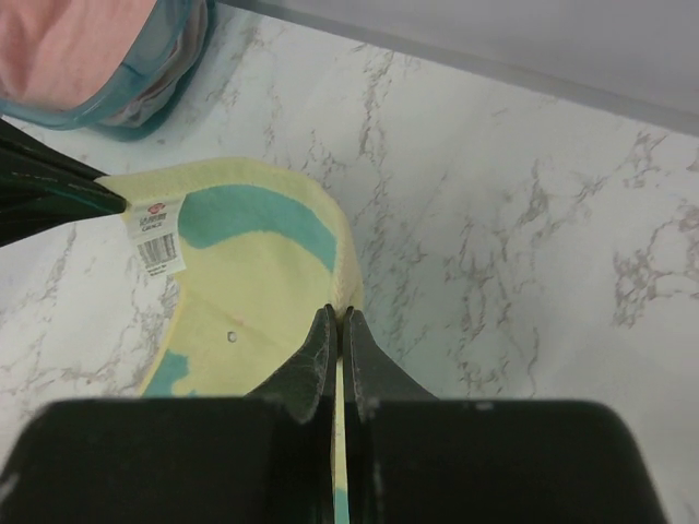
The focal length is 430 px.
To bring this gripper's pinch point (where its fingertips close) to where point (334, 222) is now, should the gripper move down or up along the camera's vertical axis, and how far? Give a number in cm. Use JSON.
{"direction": "up", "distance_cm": 3.8}

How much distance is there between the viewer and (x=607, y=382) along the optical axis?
261mm

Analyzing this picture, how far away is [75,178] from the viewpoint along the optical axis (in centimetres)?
20.7

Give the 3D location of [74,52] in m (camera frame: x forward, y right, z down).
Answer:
(0.496, -0.320, -0.247)

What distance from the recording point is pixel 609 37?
10.56 inches

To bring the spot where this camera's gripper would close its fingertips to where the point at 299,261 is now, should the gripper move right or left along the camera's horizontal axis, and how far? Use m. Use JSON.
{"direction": "left", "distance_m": 0.026}

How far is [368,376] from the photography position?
0.295 feet

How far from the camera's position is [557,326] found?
279 mm

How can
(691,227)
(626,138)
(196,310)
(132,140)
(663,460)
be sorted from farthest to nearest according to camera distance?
(132,140) > (196,310) > (626,138) > (691,227) > (663,460)

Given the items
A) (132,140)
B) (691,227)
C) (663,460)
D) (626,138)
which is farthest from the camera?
(132,140)

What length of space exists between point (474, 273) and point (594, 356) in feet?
0.300

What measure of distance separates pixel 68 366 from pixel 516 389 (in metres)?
0.404

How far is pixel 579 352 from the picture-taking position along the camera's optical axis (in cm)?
27.1

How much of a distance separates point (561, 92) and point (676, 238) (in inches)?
5.26

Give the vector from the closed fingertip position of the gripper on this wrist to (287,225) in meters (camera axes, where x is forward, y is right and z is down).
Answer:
(0.085, -0.031, -0.041)

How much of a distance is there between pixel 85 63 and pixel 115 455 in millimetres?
583

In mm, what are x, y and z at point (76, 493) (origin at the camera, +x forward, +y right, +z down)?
(30, -19, 17)

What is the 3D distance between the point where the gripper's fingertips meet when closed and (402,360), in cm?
17.0

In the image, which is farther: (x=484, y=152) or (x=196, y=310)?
(x=196, y=310)

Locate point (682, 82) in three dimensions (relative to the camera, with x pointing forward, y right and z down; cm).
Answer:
(26.9, 21.2, -11.5)

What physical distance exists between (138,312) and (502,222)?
1.085ft

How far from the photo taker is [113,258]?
1.407ft

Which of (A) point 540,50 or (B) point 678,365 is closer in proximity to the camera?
(B) point 678,365

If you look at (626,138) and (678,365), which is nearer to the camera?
(678,365)

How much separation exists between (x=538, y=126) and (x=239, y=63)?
0.995 ft

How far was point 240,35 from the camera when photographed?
1.487ft

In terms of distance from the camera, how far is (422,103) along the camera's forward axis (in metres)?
0.357
